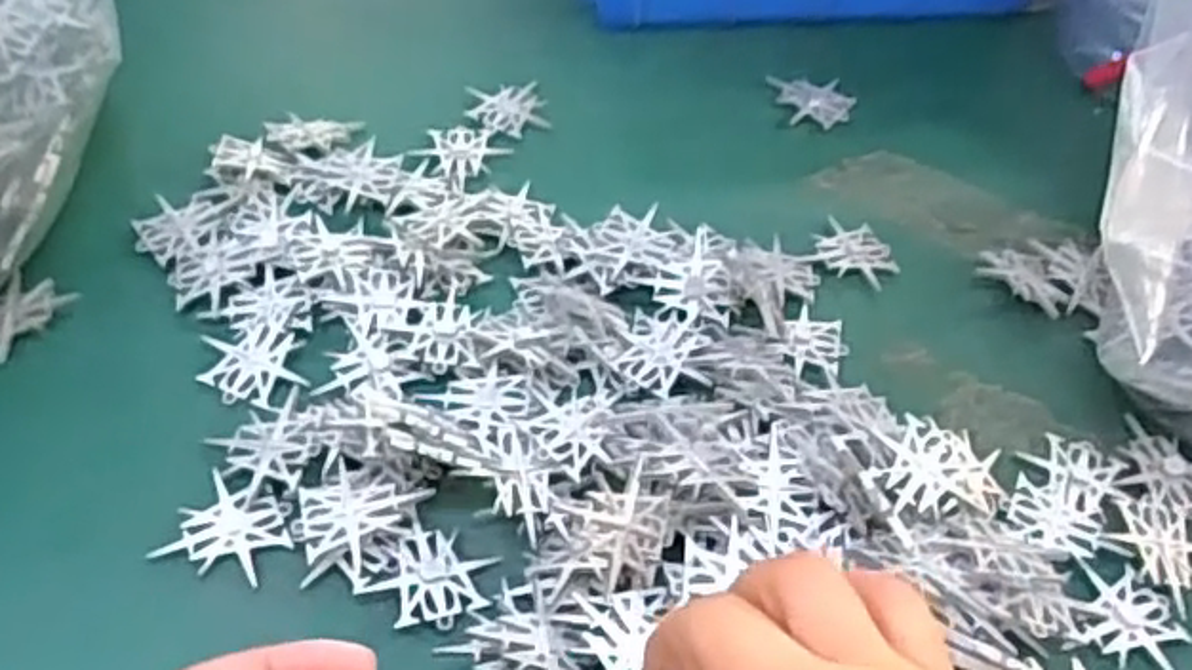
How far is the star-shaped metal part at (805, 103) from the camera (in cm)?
49.6
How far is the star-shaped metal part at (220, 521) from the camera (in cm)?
33.2
